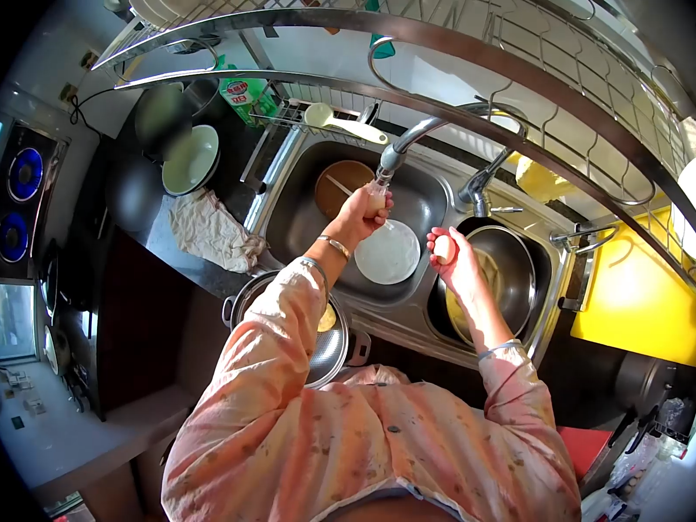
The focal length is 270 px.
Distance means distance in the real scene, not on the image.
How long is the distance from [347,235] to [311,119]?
0.25 metres

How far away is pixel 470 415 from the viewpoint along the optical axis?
28.8 cm

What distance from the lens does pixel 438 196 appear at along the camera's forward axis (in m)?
0.69

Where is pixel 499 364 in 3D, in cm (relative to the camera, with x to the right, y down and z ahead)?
(22.9, 16.0, 33.9)

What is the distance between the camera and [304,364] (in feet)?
1.02

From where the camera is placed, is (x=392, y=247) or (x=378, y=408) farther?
(x=392, y=247)

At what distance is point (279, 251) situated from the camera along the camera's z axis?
0.76m

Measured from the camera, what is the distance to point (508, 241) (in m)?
0.60

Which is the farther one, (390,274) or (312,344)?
(390,274)

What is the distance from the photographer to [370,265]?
2.412ft

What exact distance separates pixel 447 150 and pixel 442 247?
0.926ft

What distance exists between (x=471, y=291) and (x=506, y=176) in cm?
36.0

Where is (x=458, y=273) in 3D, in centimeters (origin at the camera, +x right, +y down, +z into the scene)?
(19.0, 2.2, 43.1)

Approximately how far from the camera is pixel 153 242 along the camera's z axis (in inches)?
27.56

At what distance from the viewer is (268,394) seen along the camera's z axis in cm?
24.1

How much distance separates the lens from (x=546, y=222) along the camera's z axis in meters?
0.53

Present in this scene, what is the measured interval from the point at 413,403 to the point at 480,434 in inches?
3.98

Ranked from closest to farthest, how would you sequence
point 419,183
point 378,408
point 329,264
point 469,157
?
point 378,408 → point 329,264 → point 469,157 → point 419,183

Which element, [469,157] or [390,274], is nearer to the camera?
[469,157]

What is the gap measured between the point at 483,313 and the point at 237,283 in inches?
22.25

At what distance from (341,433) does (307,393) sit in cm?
12.2

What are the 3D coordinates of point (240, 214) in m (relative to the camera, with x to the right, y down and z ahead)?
(-0.278, -0.120, 0.638)

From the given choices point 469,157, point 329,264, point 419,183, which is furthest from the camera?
point 419,183
